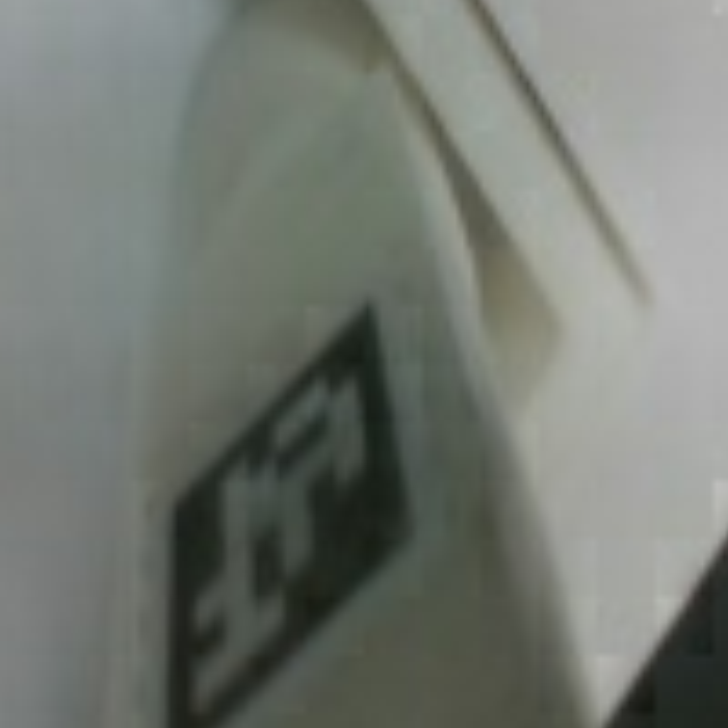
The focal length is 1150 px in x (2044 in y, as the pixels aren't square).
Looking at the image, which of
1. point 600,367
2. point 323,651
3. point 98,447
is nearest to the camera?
point 323,651

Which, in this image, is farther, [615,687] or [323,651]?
[615,687]

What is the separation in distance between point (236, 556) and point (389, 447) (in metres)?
0.013

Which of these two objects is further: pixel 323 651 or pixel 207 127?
pixel 207 127

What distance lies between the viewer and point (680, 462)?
0.136 metres

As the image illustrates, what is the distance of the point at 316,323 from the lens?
9.7 centimetres

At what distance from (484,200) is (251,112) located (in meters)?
0.027

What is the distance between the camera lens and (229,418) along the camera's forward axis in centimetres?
9.8

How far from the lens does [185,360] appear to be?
0.324ft

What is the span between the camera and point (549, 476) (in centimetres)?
13.4

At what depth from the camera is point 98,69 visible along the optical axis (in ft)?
0.458

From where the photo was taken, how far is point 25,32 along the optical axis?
13.7 centimetres

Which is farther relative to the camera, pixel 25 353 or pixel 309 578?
pixel 25 353

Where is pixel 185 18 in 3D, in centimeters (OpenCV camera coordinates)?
(-2.2, -2.4, 14.0)

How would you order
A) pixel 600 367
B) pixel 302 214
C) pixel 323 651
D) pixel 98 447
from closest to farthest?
pixel 323 651, pixel 302 214, pixel 600 367, pixel 98 447

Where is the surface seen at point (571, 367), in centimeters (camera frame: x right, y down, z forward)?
(2.3, 0.0, 13.0)

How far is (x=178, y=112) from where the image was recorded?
0.466 ft

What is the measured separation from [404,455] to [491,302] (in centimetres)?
5.1

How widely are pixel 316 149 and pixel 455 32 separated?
0.055 ft

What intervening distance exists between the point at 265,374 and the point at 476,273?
41 mm

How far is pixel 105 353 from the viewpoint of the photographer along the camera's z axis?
0.149m

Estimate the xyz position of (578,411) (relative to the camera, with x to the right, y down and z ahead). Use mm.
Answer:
(24, 3, 132)
